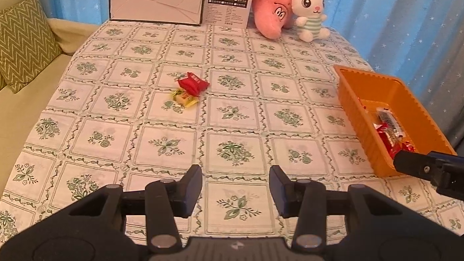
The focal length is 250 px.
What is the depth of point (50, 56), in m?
0.958
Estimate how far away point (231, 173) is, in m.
0.334
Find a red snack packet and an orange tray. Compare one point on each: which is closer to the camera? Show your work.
Red snack packet: pixel (192, 83), depth ≈ 42.4 cm
Orange tray: pixel (375, 89), depth ≈ 52.7 cm
Compare the depths: 42.4 < 52.7
Answer: red snack packet
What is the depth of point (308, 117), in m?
0.454
